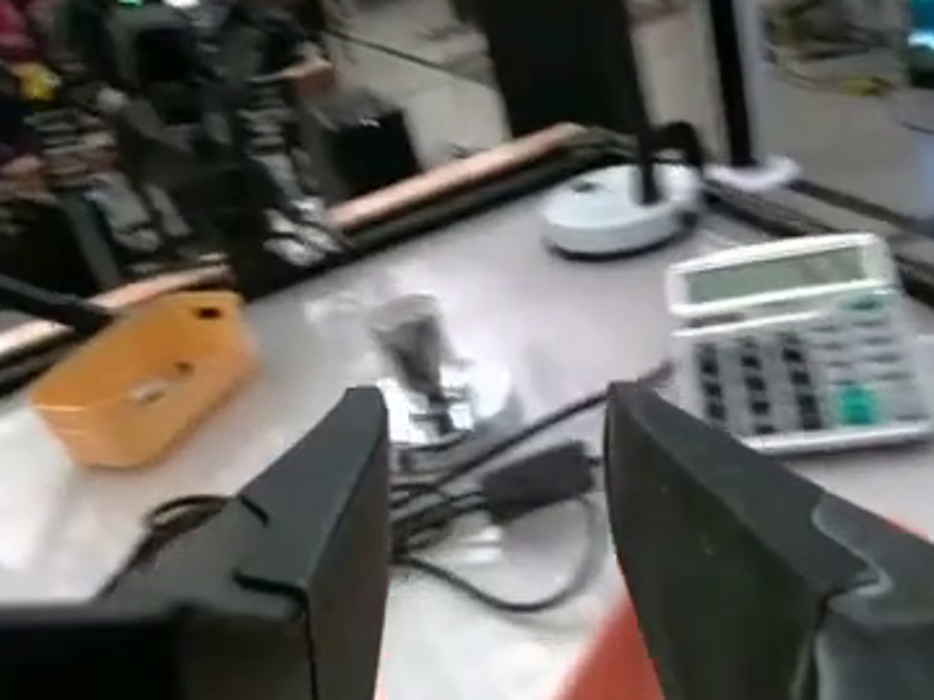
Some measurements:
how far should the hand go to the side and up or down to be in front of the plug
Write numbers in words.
right by four centimetres, down by eighteen centimetres
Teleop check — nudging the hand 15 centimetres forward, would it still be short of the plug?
yes
